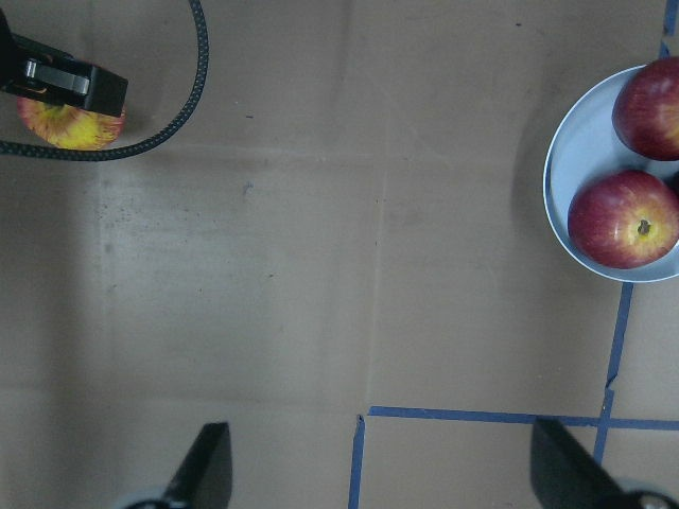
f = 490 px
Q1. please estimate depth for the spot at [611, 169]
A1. I'd estimate 16.8 in.

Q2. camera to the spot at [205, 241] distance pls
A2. About 17.6 in from the camera.

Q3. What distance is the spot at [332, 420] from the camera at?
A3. Close to 18.9 in.

